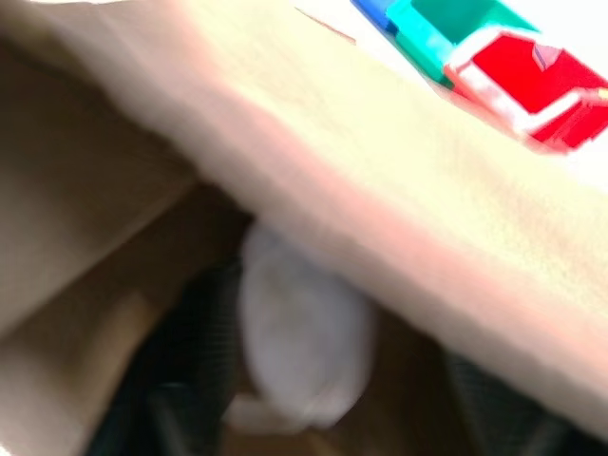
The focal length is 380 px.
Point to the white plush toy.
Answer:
[305, 342]

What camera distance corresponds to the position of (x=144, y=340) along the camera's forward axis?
0.068 metres
